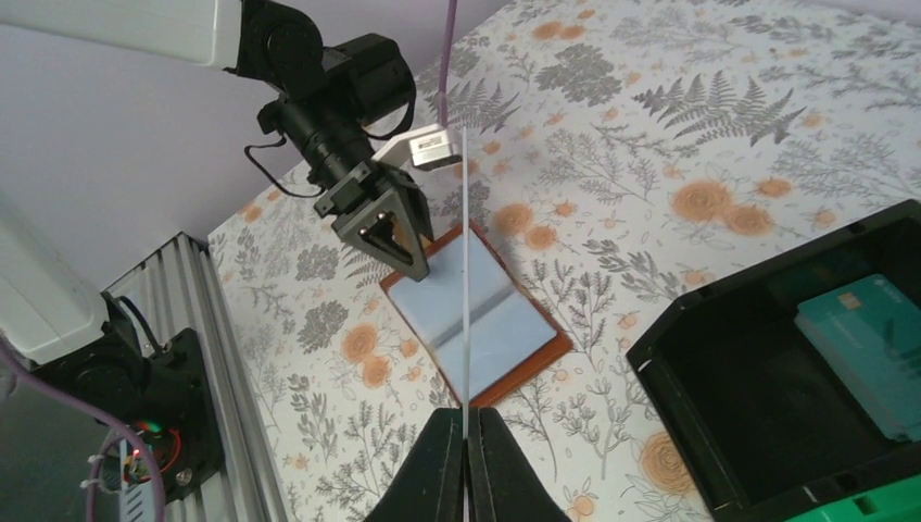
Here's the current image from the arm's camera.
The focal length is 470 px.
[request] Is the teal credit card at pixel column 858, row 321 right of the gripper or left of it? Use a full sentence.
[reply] The teal credit card at pixel column 858, row 321 lies to the gripper's right.
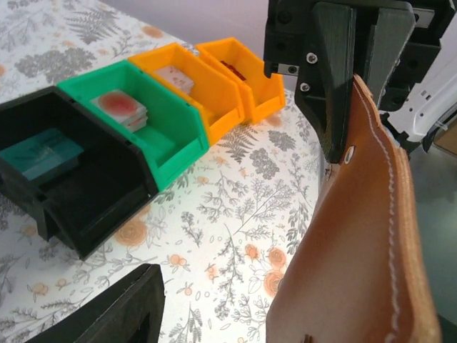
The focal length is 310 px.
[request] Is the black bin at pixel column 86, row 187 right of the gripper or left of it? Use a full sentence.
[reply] The black bin at pixel column 86, row 187 lies to the gripper's left.
